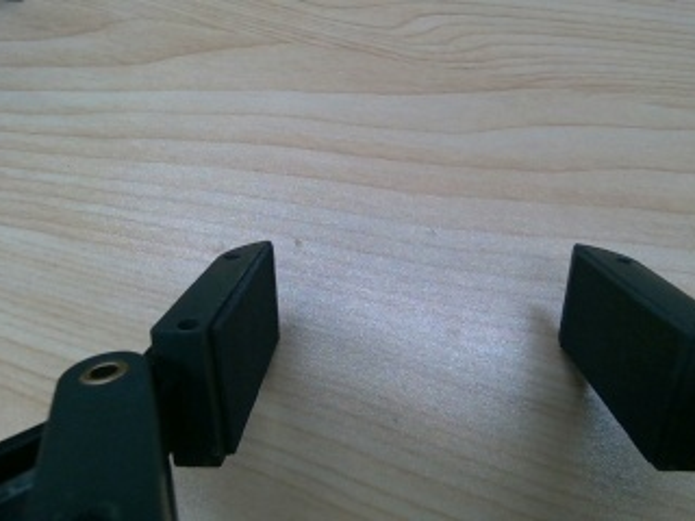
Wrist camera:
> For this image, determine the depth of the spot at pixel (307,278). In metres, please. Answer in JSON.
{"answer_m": 0.12}
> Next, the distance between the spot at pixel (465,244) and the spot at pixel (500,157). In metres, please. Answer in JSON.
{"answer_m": 0.03}
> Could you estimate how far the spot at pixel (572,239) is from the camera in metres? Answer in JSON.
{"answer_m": 0.12}
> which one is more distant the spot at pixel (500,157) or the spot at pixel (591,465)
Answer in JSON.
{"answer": "spot at pixel (500,157)"}
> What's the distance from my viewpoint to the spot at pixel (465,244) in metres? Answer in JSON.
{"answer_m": 0.12}
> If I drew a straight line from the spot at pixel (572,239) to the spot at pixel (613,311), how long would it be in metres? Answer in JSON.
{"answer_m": 0.05}
